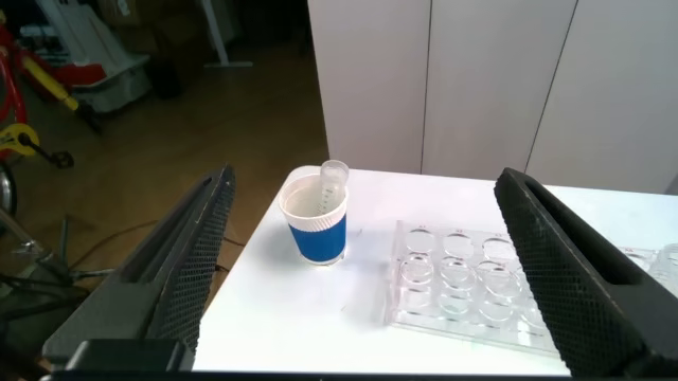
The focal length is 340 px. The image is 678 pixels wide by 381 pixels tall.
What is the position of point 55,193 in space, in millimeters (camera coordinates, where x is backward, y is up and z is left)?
(-2002, -23, 1636)

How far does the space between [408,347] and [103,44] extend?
334.0 cm

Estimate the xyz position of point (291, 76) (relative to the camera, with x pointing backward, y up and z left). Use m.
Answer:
(-2.916, 0.960, 0.349)

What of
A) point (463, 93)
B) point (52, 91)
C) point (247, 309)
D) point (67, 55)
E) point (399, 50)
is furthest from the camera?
point (67, 55)

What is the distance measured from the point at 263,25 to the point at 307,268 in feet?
12.244

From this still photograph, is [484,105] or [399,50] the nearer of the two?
[399,50]

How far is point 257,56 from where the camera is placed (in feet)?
11.121

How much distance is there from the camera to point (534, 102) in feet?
3.802

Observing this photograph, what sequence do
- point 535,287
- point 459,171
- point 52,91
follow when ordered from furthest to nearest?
point 52,91 → point 459,171 → point 535,287

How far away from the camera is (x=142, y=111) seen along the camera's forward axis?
8.932ft

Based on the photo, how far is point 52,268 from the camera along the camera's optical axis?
1187mm

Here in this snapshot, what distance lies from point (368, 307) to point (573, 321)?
0.310 metres

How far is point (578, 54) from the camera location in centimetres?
101.0

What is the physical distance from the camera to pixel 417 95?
126.8 cm

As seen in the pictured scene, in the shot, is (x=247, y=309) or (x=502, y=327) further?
(x=247, y=309)

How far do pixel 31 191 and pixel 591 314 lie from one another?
8.954 ft

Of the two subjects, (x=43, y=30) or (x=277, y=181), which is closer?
(x=277, y=181)

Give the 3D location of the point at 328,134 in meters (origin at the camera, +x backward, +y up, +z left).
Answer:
(-1.222, 0.194, 0.014)

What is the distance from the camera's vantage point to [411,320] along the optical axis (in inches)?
13.97

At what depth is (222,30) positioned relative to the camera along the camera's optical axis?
134.08 inches

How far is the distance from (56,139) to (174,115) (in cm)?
86.7

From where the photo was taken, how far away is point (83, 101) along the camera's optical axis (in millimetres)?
2694

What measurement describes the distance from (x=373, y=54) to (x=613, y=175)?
84.3 cm
